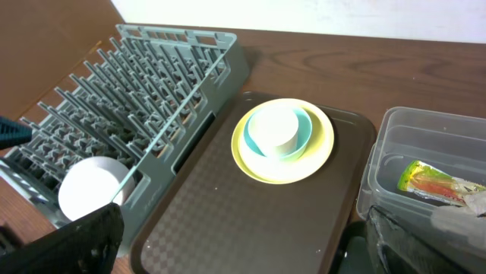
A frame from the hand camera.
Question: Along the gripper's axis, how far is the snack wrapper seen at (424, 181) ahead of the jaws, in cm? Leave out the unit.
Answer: 20.9

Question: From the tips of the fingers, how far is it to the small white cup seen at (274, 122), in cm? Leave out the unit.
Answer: 29.5

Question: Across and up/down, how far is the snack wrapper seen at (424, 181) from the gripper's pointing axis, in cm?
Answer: right 25.0, down 12.5

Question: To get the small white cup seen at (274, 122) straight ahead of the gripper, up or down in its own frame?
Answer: down

